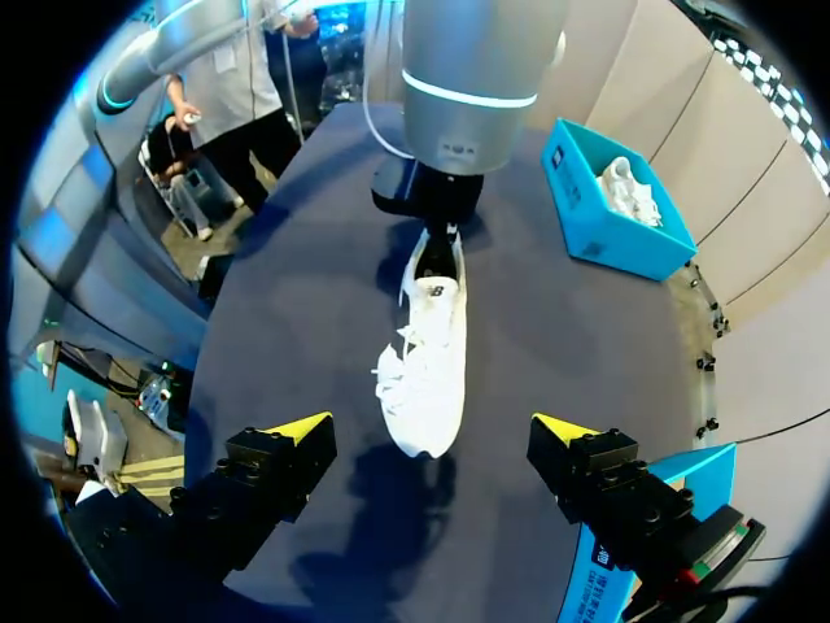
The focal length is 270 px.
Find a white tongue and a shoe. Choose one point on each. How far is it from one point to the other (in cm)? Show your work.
White tongue: at (436, 286), depth ≈ 30.6 cm
Shoe: at (419, 392), depth ≈ 28.2 cm
Difference across the image ≈ 11.6 cm
Depth difference = 30.6 − 28.2 = 2.4 cm
Total distance = √(difference across the image² + depth difference²) = √(11.6² + 2.4²) = 11.8 cm
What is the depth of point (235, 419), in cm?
30.6
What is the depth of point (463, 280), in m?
0.330
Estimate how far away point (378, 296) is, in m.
0.407
